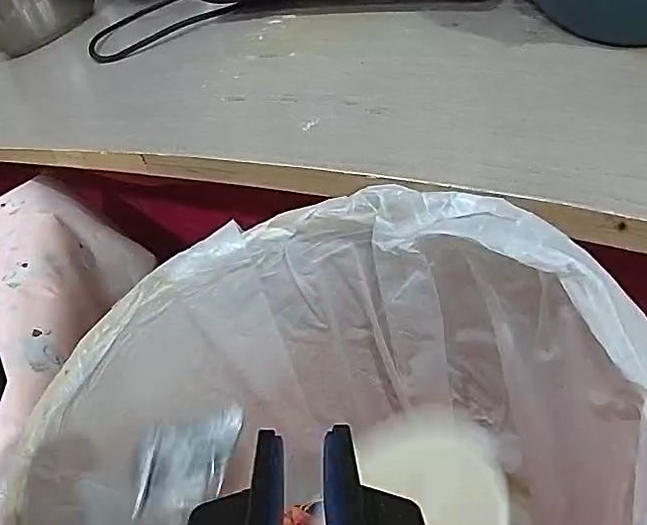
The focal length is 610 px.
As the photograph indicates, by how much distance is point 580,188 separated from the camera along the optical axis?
9.33 inches

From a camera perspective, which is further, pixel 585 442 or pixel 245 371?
pixel 245 371

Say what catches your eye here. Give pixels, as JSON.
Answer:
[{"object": "blurred white round lid", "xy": [437, 496]}]

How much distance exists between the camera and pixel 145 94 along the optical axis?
1.476 feet

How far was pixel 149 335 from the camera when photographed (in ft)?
0.93

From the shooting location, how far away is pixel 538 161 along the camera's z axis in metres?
0.26

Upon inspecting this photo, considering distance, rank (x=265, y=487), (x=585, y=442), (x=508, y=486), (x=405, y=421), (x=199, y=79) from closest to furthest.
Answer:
(x=265, y=487), (x=585, y=442), (x=508, y=486), (x=405, y=421), (x=199, y=79)

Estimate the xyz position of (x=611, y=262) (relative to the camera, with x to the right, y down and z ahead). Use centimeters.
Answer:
(11.9, -0.1, 23.6)

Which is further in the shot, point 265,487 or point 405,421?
point 405,421

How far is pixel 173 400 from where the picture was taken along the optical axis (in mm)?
300

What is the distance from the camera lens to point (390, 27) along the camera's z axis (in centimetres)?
41.8

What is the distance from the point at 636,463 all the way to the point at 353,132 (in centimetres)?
21.3

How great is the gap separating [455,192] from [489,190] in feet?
0.05

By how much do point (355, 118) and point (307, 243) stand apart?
0.08 m

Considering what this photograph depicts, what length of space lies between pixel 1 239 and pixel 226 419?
8.85 inches

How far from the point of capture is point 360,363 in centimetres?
33.5

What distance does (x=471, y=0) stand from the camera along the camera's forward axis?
0.42 m

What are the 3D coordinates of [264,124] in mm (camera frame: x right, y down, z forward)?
(-34, -80, 351)
